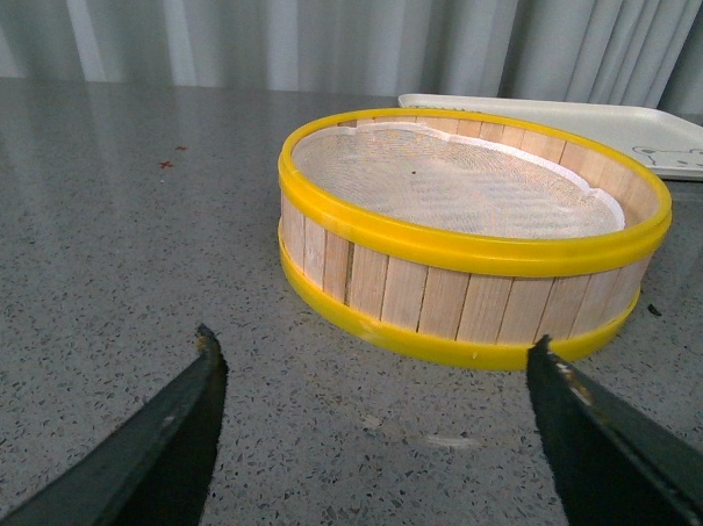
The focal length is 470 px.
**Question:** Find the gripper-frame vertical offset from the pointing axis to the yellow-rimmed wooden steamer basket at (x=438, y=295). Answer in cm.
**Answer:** down 3.9 cm

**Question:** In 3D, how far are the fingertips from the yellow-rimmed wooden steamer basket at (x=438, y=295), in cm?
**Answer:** 10.0 cm

